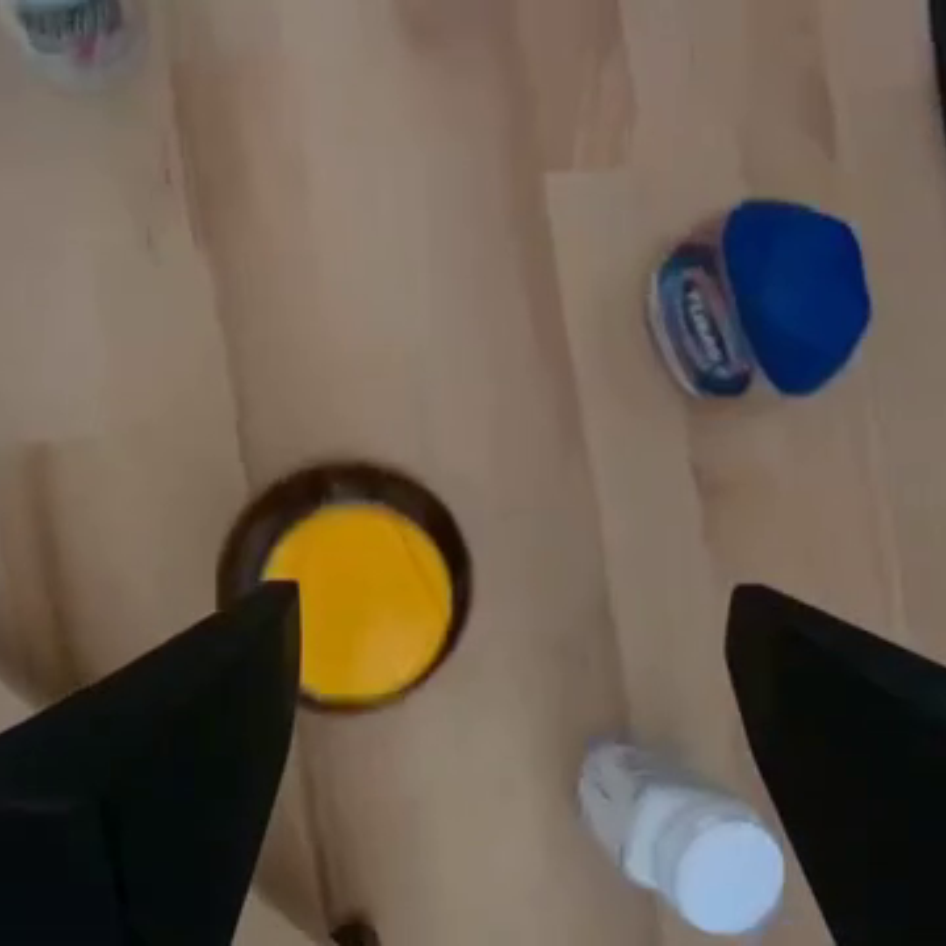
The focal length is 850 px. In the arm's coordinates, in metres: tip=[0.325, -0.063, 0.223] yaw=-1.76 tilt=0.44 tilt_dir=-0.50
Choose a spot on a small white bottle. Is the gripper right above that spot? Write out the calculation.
Small white bottle: at (689, 842)
Where the gripper would land: (396, 570)
Error right in the image ~ 0.092 m
Error up in the image ~ -0.089 m
Image right, in the arm's axes = (cos(yaw), sin(yaw)) = (cos(-1.76), sin(-1.76)) = (-0.188, -0.982)
Image up, in the arm's axes = (-sin(yaw), cos(yaw)) = (0.982, -0.188)
Move = error right * image right + error up * image up = 0.092 * (-0.188, -0.982) + (-0.089) * (0.982, -0.188) = (-0.105, -0.074) m
Goal = tip + move = (0.325, -0.063) + (-0.105, -0.074) = (0.220, -0.137) m
Length of the move = sqrt((-0.105)**2 + (-0.074)**2) = 0.128 m
Lined up (within 0.02 m)? 0.128 >= 0.02, so no
